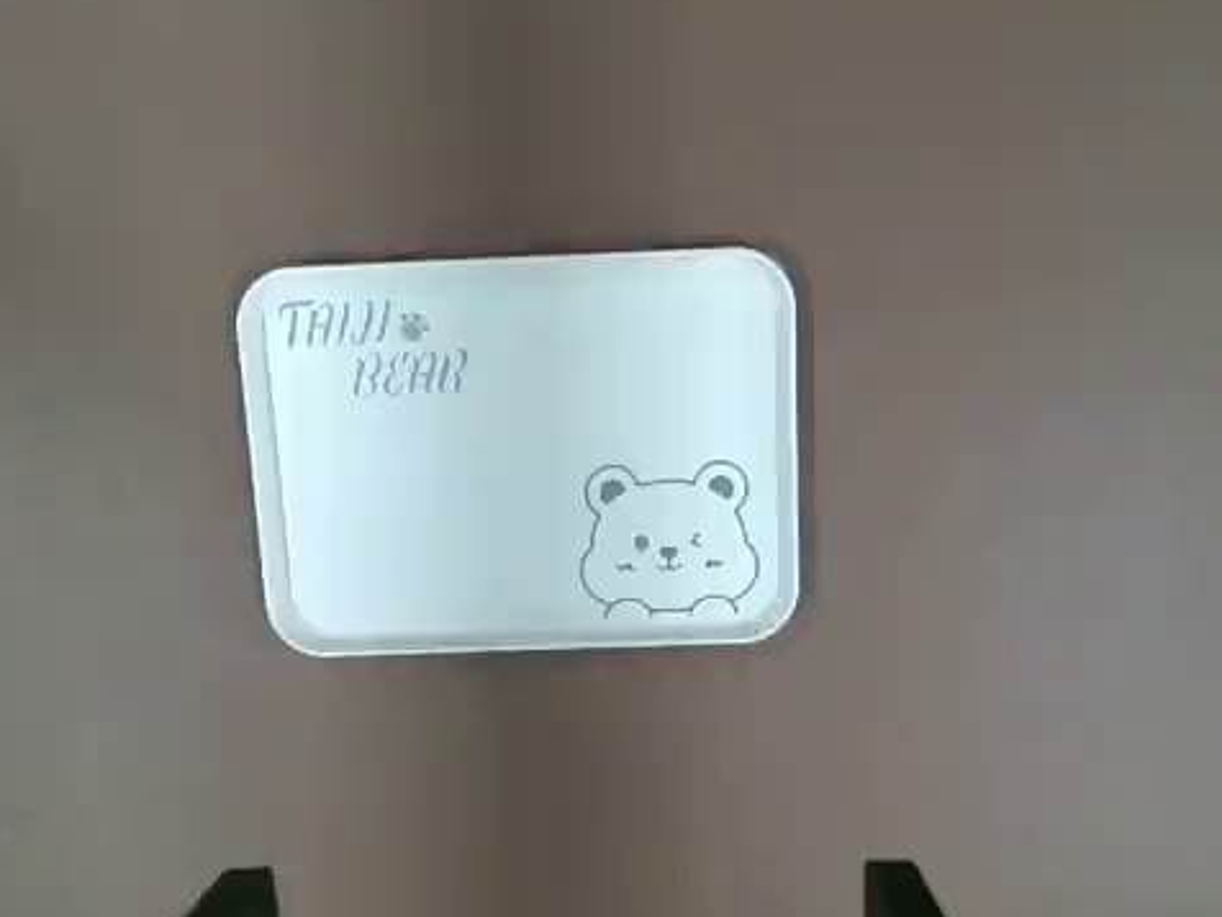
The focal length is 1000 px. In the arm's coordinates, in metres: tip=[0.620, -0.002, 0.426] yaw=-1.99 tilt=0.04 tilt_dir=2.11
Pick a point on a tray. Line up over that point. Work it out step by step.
Tray: at (537, 450)
Spot straight below the gripper: (640, 506)
Offset right in the image ≈ -0.058 m
Offset up in the image ≈ 0.032 m
Image right, in the arm's axes = (cos(yaw), sin(yaw)) = (cos(-1.99), sin(-1.99)) = (-0.407, -0.913)
Image up, in the arm's axes = (-sin(yaw), cos(yaw)) = (0.913, -0.407)
Move = offset right × image right + offset up × image up = -0.058 × (-0.407, -0.913) + 0.032 × (0.913, -0.407) = (0.053, 0.040) m
Goal = tip + move = (0.620, -0.002) + (0.053, 0.040) = (0.673, 0.038) m
Length of the move = √(0.053² + 0.040²) = 0.066 m
Already lined up (within 0.02 m)? 0.066 ≥ 0.02, so no
